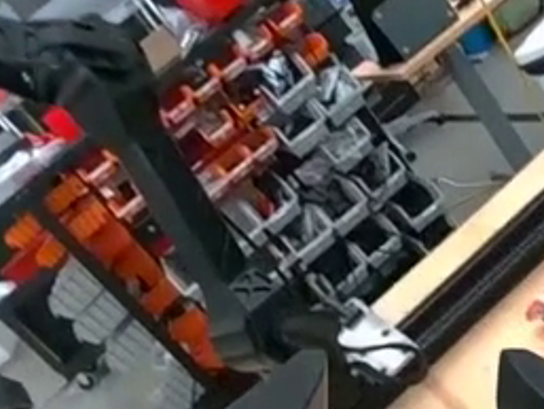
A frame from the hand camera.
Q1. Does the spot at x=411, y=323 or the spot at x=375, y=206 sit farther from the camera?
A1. spot at x=375, y=206

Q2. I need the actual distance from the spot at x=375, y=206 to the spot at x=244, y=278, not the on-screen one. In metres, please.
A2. 1.74

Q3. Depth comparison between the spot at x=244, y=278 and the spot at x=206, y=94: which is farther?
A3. spot at x=206, y=94

